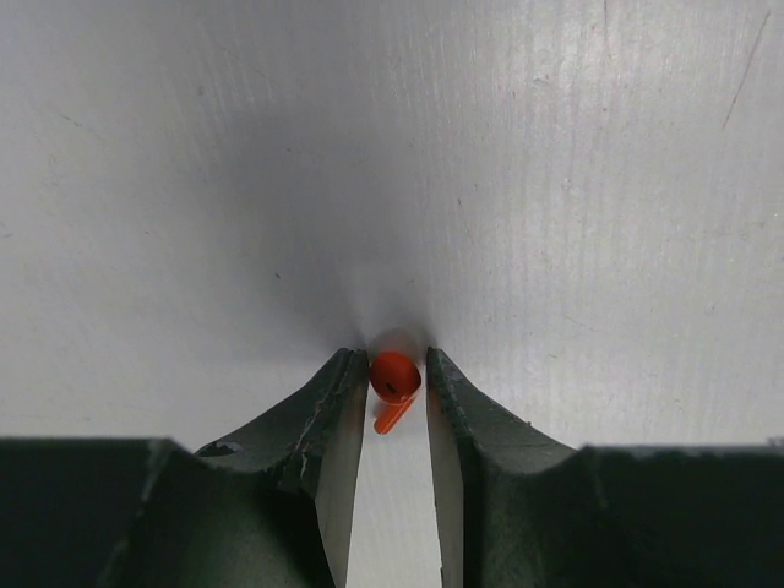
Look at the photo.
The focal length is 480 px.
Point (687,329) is 0.0 cm above the work surface.
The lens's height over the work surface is 12.2 cm.
